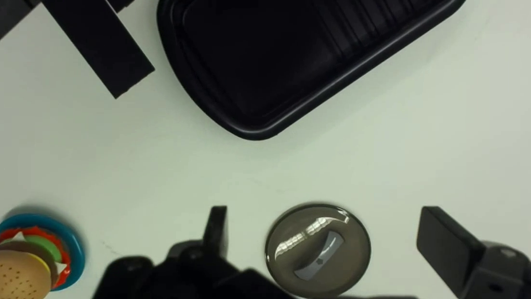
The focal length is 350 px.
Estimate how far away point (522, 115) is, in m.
0.341
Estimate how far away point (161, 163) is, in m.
0.366
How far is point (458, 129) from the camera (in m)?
0.346
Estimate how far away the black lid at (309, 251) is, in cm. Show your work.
Real size: about 11.4 cm
Opposite edges: (265, 251), (370, 251)
Size in pixels = 370 - 265 = 105 px
Distance from the camera = focal length * real size / size in pixels = 350 * 11.4 / 105 = 38.0 cm
